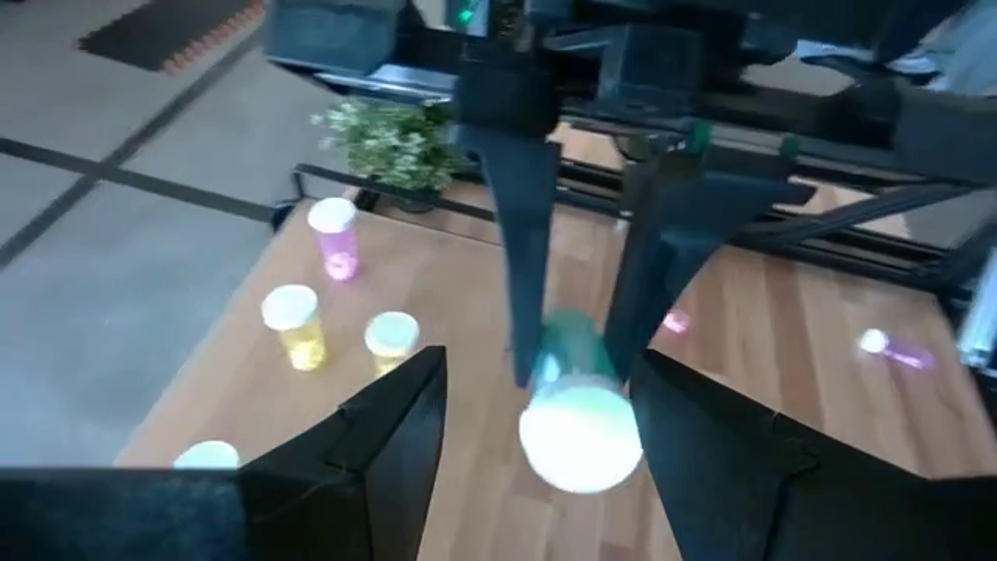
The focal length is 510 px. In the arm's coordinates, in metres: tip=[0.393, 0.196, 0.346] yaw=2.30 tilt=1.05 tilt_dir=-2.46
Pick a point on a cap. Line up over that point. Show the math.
Cap: at (580, 437)
Spot straight below the gripper: (538, 404)
Error right in the image ≈ 0.010 m
Error up in the image ≈ -0.007 m
Image right, in the arm's axes = (cos(yaw), sin(yaw)) = (cos(2.30), sin(2.30)) = (-0.666, 0.746)
Image up, in the arm's axes = (-sin(yaw), cos(yaw)) = (-0.746, -0.666)
Move = error right × image right + error up × image up = 0.010 × (-0.666, 0.746) + (-0.007) × (-0.746, -0.666) = (-0.001, 0.012) m
Target = tip + move = (0.393, 0.196) + (-0.001, 0.012) = (0.392, 0.208) m
Distance to move = √((-0.001)² + 0.012²) = 0.012 m
Lined up already (within 0.02 m)? 0.012 < 0.02, so yes
